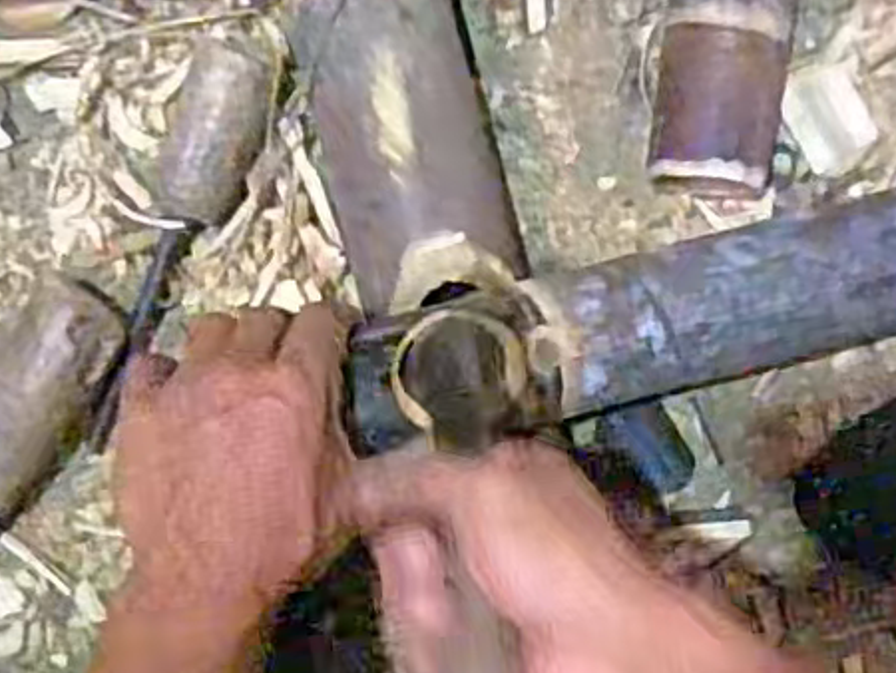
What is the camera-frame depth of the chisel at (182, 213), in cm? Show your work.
Edges: (251, 26), (102, 438)
Actual size across the view ≈ 21.5 cm
Size in pixels = √((251 - 102)² + (438 - 26)²) = 438 px
Focal length ≈ 1180 px
Distance = focal length · actual size / size in pixels = 1180 · 21.5 / 438 = 57.9 cm
